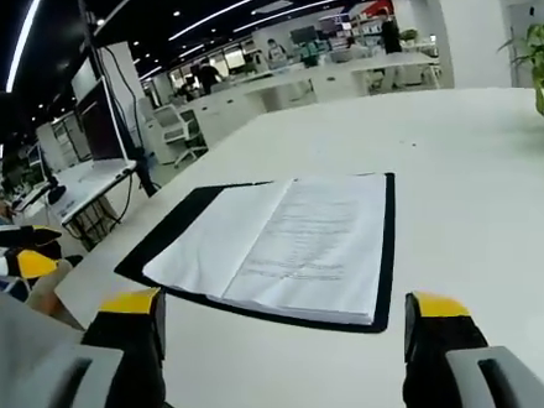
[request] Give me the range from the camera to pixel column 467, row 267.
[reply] Maybe 9.3 inches.
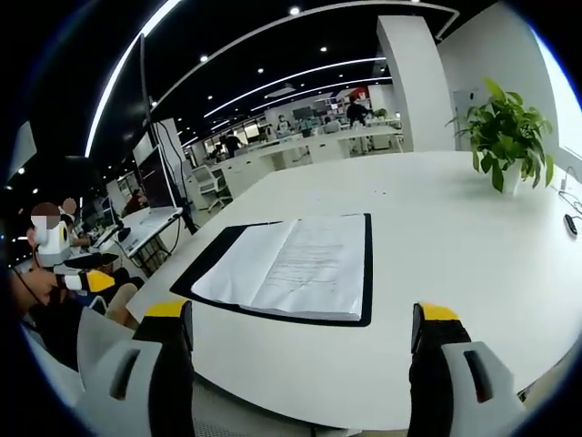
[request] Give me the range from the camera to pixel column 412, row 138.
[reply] Maybe 86.3 inches.
